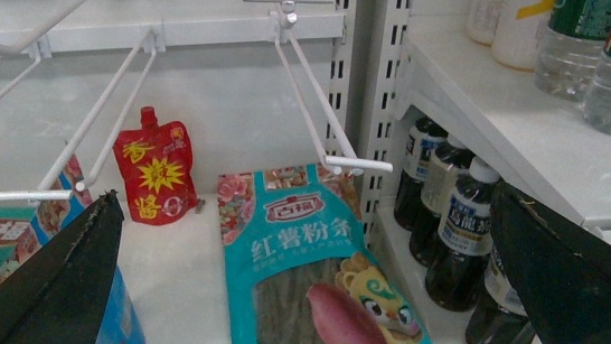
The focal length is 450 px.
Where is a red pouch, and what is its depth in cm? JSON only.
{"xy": [154, 156], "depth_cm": 57.9}
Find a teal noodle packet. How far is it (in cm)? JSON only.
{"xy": [313, 303], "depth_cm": 45.5}
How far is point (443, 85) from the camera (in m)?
0.470
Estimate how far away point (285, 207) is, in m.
0.592
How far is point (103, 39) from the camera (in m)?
0.515
